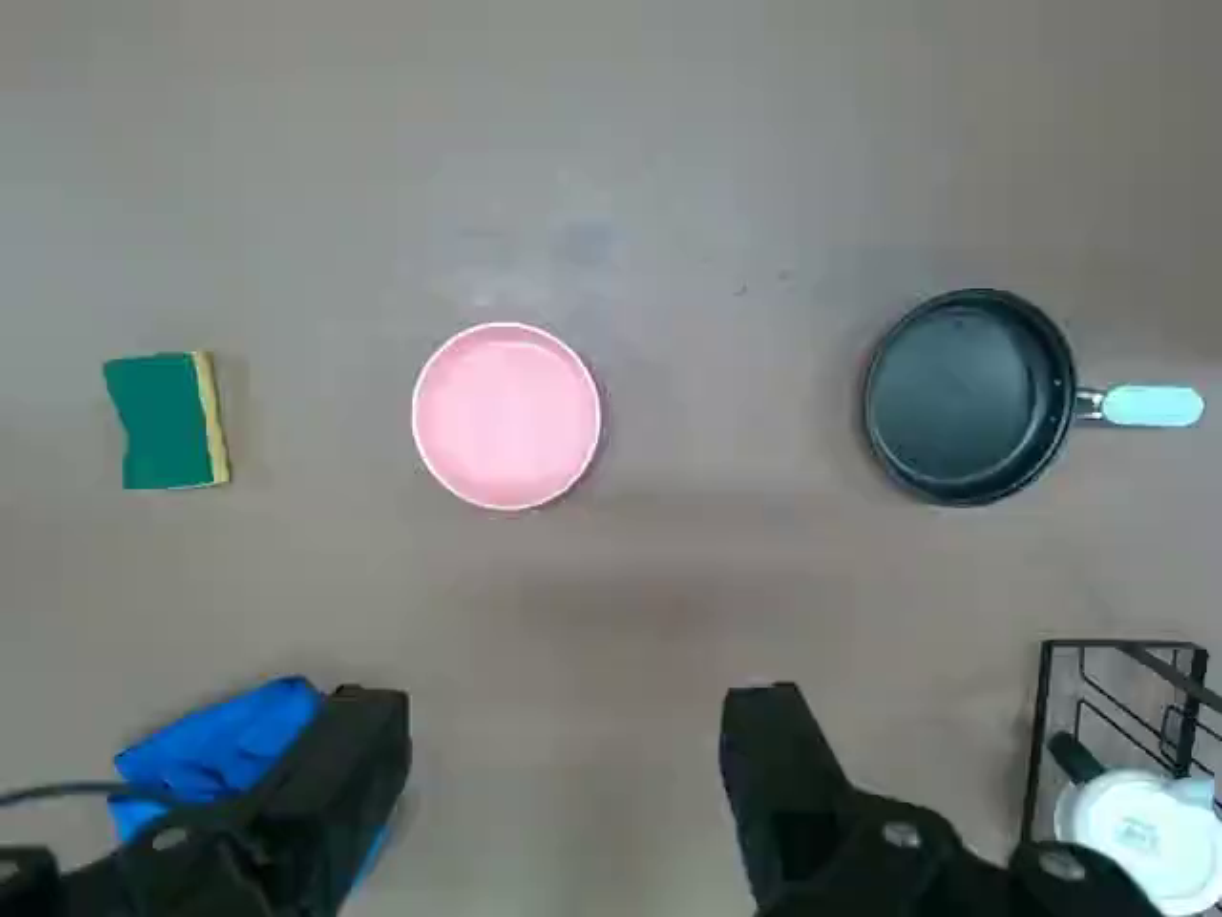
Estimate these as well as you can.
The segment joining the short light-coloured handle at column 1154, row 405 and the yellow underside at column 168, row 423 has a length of 73.8 centimeters.
